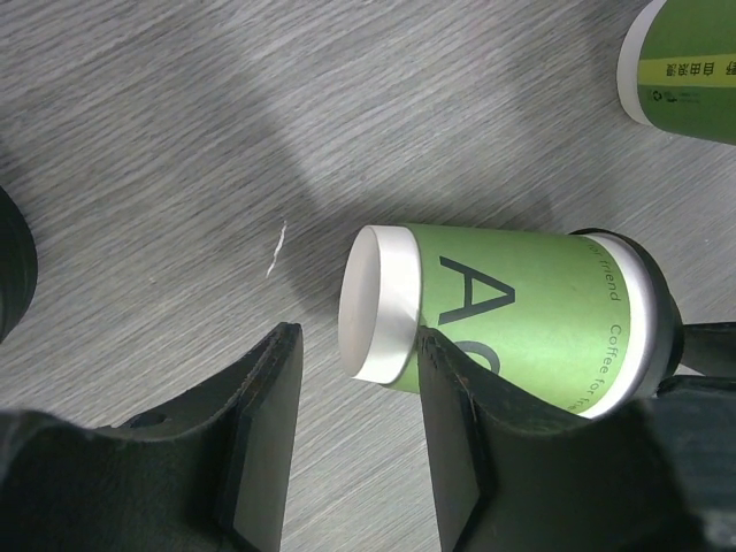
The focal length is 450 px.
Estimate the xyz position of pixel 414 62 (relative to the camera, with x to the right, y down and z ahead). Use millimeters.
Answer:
(19, -88, 183)

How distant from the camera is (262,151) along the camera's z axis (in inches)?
6.94

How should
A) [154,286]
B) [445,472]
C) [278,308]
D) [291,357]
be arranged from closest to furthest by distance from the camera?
[445,472] < [291,357] < [154,286] < [278,308]

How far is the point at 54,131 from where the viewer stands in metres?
0.152

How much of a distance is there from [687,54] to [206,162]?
19.4 centimetres

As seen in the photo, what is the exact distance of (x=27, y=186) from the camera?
0.155 metres

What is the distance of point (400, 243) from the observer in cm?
15.5

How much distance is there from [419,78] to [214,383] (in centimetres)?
14.8

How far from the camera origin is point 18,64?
142 millimetres

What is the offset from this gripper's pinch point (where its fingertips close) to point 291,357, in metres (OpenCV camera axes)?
(-0.018, 0.003, -0.025)

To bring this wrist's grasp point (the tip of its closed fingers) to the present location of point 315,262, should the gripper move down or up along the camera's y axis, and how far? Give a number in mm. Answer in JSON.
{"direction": "up", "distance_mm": 25}

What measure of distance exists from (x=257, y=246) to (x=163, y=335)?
5.4cm

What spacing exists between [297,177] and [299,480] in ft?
0.530

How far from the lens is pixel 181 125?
164 mm

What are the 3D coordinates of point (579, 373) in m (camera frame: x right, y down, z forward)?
(0.075, 0.034, 0.160)

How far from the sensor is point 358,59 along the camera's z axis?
0.175 metres

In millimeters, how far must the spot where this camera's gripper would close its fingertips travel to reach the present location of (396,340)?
13

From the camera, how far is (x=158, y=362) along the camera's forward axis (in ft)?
0.634

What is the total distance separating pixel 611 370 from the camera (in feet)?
0.527

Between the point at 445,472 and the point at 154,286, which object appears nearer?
the point at 445,472

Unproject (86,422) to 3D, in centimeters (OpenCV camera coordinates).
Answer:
(-12.2, 6.2, 19.2)

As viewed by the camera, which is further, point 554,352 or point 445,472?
point 554,352

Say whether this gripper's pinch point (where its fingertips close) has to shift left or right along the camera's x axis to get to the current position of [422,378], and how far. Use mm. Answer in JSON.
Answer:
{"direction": "right", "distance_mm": 19}

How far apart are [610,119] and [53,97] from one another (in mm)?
239

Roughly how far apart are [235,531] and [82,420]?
6.21 inches

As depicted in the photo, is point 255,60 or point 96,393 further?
point 96,393

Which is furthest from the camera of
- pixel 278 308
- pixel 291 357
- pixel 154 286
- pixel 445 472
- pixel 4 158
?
pixel 278 308
